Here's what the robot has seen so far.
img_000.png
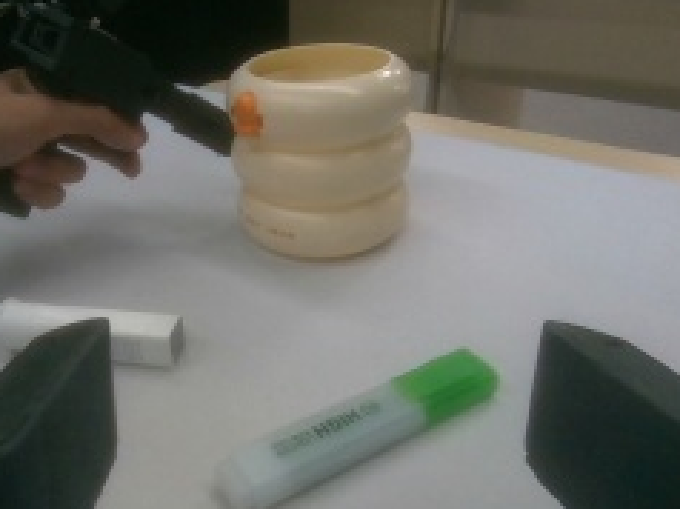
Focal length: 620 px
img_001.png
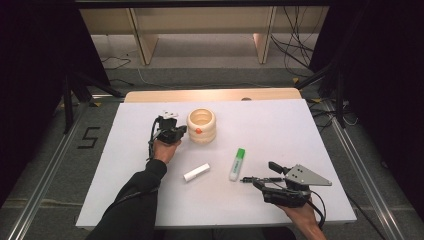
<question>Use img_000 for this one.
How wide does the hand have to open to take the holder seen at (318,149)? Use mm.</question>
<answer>96 mm</answer>
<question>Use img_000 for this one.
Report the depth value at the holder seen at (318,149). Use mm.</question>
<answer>314 mm</answer>
